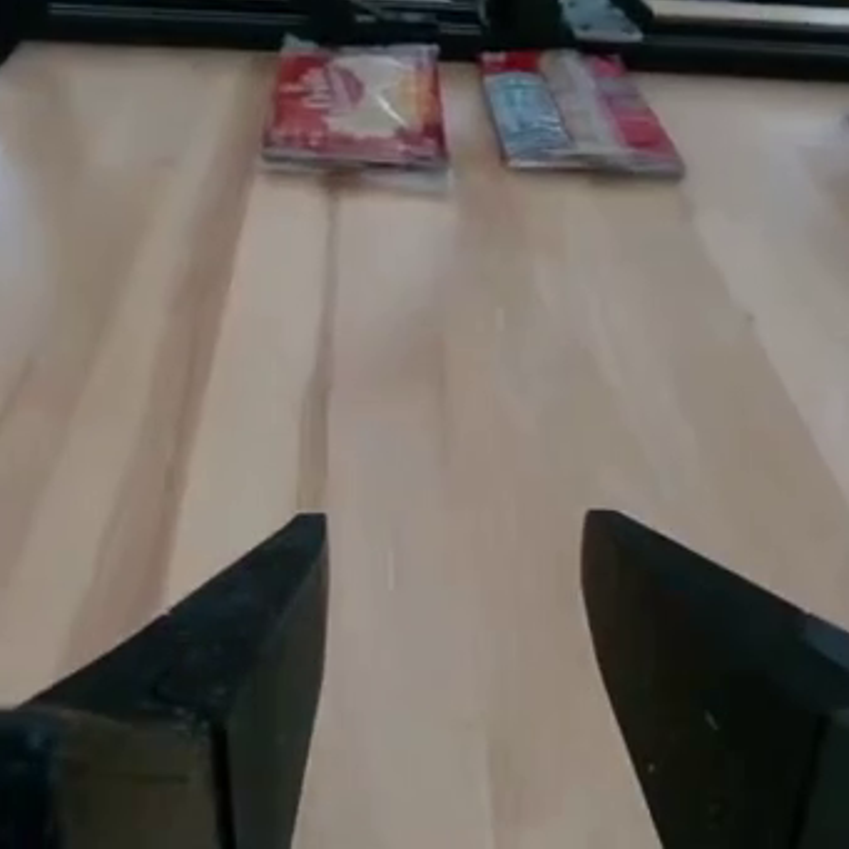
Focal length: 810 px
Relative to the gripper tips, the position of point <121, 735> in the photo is lower.
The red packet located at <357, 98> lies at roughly 48.2 centimeters from the camera.
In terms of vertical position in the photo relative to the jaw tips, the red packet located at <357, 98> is further up.
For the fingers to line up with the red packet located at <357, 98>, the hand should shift 2.4 centimeters to the left.
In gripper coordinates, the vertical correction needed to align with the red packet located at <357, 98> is 5.8 centimeters up.
